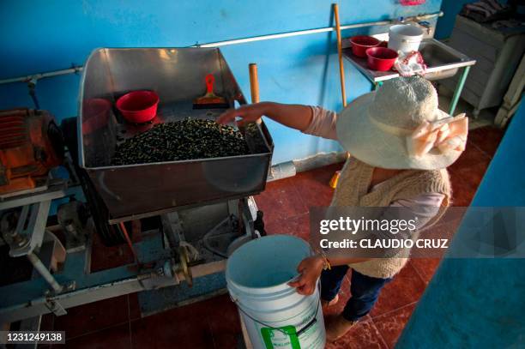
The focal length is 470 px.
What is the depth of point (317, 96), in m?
3.23
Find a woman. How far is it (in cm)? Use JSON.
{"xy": [375, 177], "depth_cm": 184.7}
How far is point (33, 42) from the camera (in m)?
2.42
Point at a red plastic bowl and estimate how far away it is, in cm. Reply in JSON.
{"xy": [138, 105], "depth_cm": 240.2}
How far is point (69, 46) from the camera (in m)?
2.50
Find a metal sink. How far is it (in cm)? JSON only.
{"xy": [432, 59], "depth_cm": 312.7}
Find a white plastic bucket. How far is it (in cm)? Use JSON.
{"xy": [405, 38], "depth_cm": 279.6}
